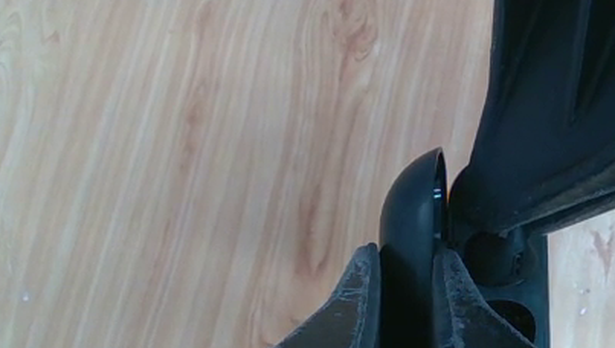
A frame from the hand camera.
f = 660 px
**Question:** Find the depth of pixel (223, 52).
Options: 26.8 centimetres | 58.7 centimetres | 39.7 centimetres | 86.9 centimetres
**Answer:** 39.7 centimetres

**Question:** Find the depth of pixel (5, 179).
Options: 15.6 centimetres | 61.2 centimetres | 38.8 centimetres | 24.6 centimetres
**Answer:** 38.8 centimetres

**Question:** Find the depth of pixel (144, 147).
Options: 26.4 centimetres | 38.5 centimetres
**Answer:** 38.5 centimetres

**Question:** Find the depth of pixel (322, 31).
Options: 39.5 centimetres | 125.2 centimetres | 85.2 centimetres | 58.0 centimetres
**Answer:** 39.5 centimetres

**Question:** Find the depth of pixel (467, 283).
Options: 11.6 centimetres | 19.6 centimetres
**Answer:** 11.6 centimetres

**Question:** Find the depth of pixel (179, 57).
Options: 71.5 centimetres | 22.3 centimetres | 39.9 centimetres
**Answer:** 39.9 centimetres

